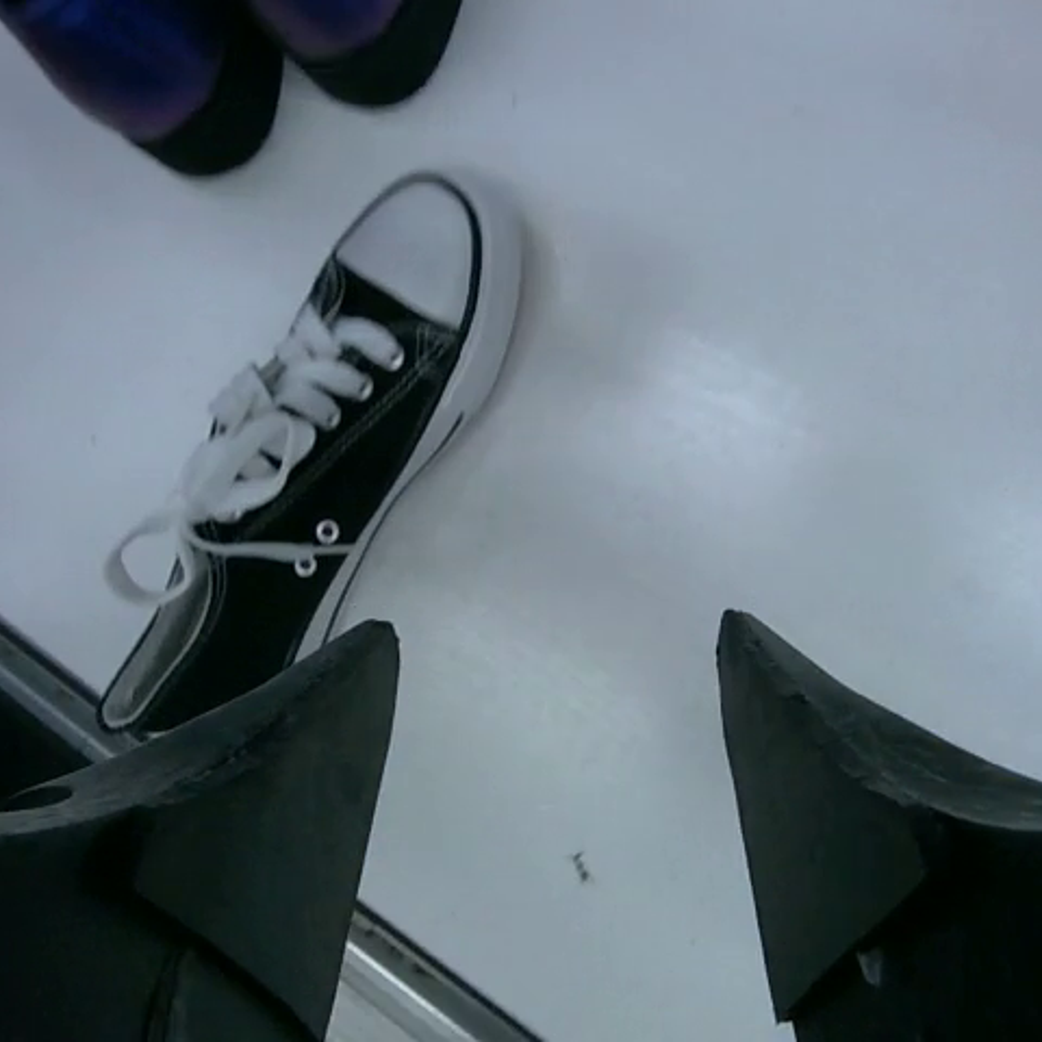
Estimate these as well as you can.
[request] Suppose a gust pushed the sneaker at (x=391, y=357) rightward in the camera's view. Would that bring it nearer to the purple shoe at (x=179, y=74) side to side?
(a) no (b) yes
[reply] (a)
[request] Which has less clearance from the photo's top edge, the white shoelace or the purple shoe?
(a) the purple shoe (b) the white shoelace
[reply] (a)
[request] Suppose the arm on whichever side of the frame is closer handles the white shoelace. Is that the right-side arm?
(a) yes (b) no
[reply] (b)
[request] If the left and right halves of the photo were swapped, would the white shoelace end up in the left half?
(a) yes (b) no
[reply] (b)
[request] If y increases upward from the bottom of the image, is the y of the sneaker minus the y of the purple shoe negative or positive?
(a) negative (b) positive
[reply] (a)
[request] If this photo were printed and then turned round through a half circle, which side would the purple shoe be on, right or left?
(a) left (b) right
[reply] (b)
